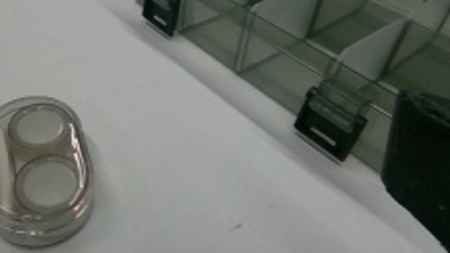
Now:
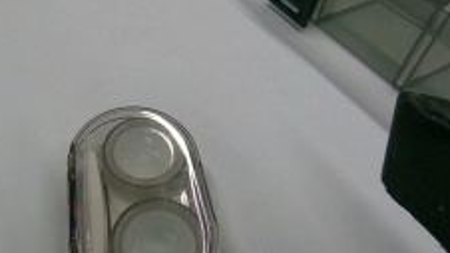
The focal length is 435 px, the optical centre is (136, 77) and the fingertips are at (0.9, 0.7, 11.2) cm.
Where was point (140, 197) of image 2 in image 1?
[35, 155]
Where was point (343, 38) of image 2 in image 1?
[201, 42]
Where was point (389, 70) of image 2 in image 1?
[231, 62]
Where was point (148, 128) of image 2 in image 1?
[43, 110]
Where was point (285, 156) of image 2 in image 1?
[153, 126]
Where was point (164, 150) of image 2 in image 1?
[54, 124]
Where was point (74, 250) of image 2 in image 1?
out of view
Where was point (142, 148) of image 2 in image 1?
[38, 124]
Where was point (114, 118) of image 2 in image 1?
[17, 106]
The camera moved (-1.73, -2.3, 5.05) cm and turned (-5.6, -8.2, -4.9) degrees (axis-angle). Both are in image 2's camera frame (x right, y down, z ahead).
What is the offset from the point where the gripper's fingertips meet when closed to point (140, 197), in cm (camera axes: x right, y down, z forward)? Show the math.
In image 1: (35, 155)
Lens distortion: small
Without the rotation = (35, 155) rotated by (5.6, 8.2, 4.9) degrees = (95, 104)
Disparity in y = 104 - 197 = -93 px
Pixels from centre = 104 - 77 = 27 px
Depth = (focal length * move down - pixels from centre * move ahead) / disparity = (435 * (-2.3) - 27 * 5.05) / (-93) = (-1000.5 - 136.35) / (-93) = -1136.85 / (-93) = 12.2 cm
Right of the camera = (x - centre x) * depth / focal length = (140 - 136) * 12.2 / 435 = 0.1 cm
Down from the camera = (y - centre y) * depth / focal length = (197 - 77) * 12.2 / 435 = 3.4 cm
Offset = (right, down, depth) - fingertips = (0.1, 3.4, 12.2) - (0.9, 0.7, 11.2) = (-0.8, 2.7, 1.0) cm
If I closed now, would that point be between the fingertips? no
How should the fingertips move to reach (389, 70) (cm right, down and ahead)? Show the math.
In image 1: (231, 62)
Lens distortion: small
Without the rotation = (231, 62) rotated by (5.6, 8.2, 4.9) degrees = (303, 29)
Disparity in x = 303 - 389 = -86 px
Pixels from centre = 303 - 136 = 167 px
Depth = (focal length * move right - pixels from centre * move ahead) / disparity = (435 * (-1.73) - 167 * 5.05) / (-86) = (-752.55 - 843.35) / (-86) = -1595.9 / (-86) = 18.6 cm
Right of the camera = (x - centre x) * depth / focal length = (389 - 136) * 18.6 / 435 = 10.8 cm
Down from the camera = (y - centre y) * depth / focal length = (70 - 77) * 18.6 / 435 = -0.3 cm
Offset = (right, down, depth) - fingertips = (10.8, -0.3, 18.6) - (0.9, 0.7, 11.2) = (9.9, -1.0, 7.4) cm
If I closed now, would that point be between the fingertips? no
